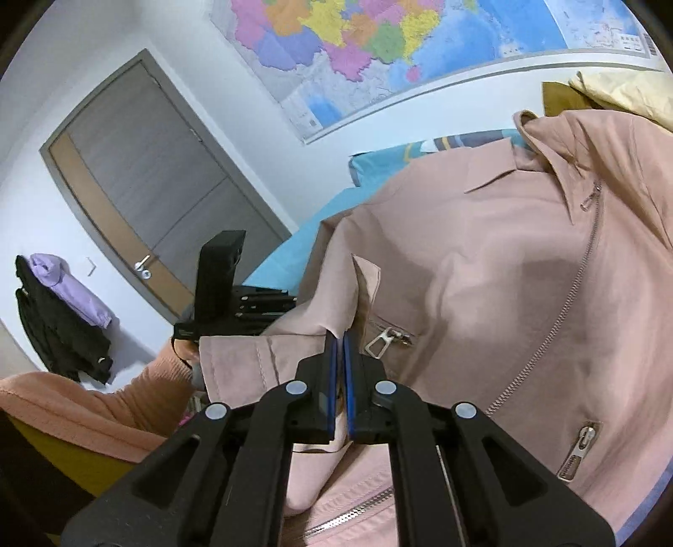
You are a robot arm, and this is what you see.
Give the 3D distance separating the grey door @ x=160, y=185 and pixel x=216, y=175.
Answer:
35.9 cm
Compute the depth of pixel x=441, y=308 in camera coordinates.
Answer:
21.2 cm
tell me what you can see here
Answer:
a black gripper is in front of a dusty-pink zip jacket, with someone holding a black device on the left and a door, hanging clothes and a colourful map behind.
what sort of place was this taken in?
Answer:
it's an indoor room with white walls and a closed door.
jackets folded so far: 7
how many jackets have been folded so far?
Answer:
7 jackets
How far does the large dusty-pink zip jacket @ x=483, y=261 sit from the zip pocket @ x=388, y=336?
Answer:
10.7 cm
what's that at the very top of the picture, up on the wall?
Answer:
it's a big map with regions in lots of different colours.
